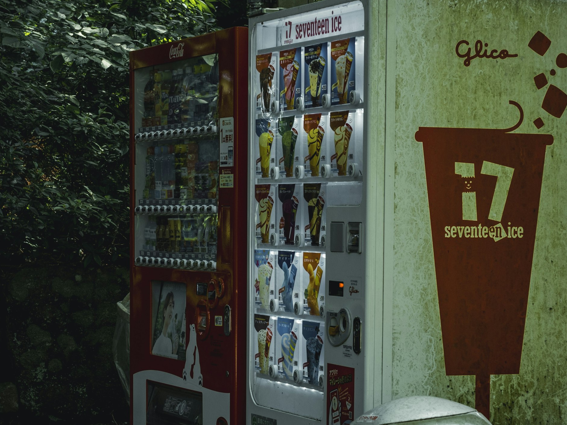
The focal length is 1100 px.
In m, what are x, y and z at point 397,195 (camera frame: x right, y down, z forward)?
(0.47, -0.07, 4.53)

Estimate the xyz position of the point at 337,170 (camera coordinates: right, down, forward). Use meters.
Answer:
(0.24, -0.18, 4.83)

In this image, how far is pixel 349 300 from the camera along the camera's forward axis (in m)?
4.59

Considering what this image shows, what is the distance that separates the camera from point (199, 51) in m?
5.74

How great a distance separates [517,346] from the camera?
15.5 ft

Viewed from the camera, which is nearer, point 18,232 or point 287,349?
point 287,349

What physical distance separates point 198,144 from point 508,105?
6.34 feet

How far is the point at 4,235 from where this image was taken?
862cm

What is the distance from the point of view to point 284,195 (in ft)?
17.1

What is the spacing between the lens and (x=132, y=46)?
28.6ft

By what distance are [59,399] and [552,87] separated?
5.28 meters

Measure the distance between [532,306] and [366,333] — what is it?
2.62ft

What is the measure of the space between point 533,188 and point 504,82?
479mm

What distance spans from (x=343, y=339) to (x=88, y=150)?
15.9ft

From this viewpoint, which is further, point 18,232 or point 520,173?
point 18,232

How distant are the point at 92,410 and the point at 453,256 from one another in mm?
4894

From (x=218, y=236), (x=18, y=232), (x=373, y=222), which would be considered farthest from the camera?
(x=18, y=232)

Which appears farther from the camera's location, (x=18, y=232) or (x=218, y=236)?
(x=18, y=232)

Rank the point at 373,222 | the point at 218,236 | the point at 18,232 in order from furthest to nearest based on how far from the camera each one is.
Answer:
the point at 18,232 → the point at 218,236 → the point at 373,222

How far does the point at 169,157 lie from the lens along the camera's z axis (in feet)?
20.6

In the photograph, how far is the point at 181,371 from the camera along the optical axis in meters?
5.86

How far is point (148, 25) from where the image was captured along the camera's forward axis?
29.5 ft

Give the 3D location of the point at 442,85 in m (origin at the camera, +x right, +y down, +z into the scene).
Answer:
(0.67, -0.53, 4.63)
